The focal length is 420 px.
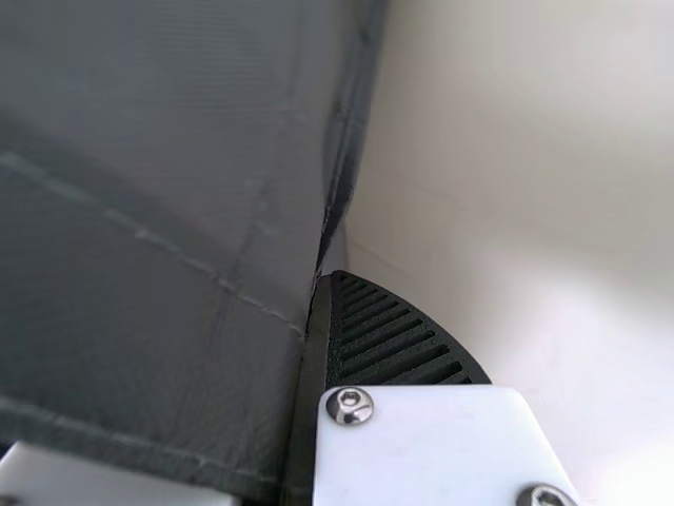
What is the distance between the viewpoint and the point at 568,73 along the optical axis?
23.5 cm

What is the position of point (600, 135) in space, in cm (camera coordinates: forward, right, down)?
(21.6, 13.9, -6.2)

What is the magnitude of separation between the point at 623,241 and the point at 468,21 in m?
0.183

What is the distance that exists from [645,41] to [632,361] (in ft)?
0.551

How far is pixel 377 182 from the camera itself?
11.15 inches

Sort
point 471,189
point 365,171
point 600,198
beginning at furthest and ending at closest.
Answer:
1. point 365,171
2. point 471,189
3. point 600,198

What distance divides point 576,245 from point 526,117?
8.3 cm

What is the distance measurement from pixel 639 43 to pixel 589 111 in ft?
0.141

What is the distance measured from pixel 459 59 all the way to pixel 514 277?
0.156 meters

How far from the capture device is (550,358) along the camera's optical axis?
0.653 feet

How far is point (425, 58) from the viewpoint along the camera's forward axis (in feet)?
0.961

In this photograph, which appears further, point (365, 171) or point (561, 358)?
point (365, 171)

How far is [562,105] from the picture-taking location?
0.759 feet

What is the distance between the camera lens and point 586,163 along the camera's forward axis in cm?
21.6

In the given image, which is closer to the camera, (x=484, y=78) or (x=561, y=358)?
(x=561, y=358)

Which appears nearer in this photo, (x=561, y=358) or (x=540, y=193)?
(x=561, y=358)

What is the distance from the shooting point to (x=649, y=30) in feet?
0.719

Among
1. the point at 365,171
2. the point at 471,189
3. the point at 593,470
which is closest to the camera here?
the point at 593,470

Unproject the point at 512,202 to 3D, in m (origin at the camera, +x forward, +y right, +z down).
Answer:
(0.231, 0.098, -0.028)

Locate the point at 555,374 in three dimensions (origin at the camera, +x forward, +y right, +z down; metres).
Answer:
(0.196, 0.104, 0.058)

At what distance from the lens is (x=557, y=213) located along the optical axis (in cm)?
21.6

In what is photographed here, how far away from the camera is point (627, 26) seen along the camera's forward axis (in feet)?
0.740

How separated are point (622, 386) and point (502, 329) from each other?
0.056m
